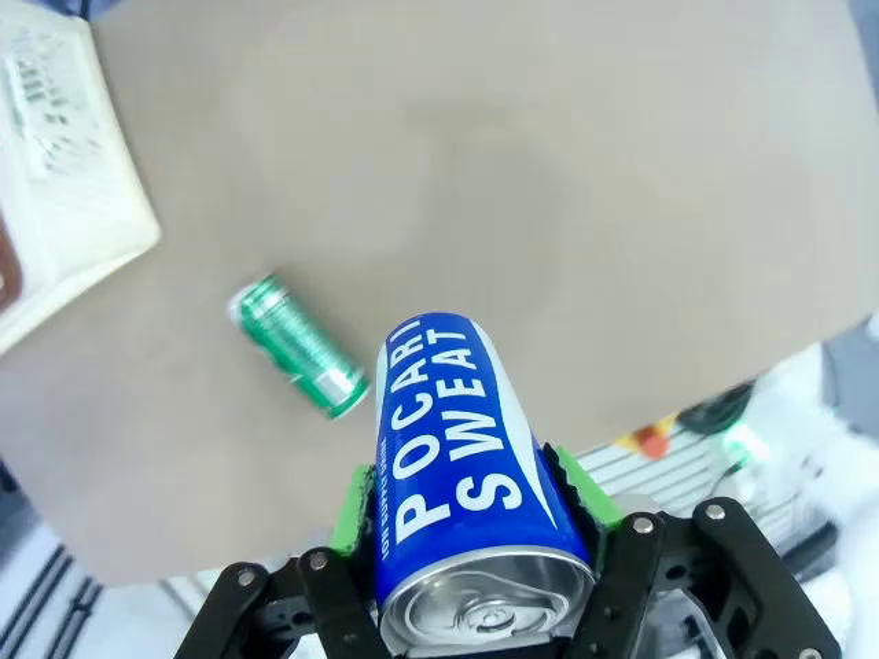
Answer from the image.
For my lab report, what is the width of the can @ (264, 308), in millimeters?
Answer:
48
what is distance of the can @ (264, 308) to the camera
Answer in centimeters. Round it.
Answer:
38
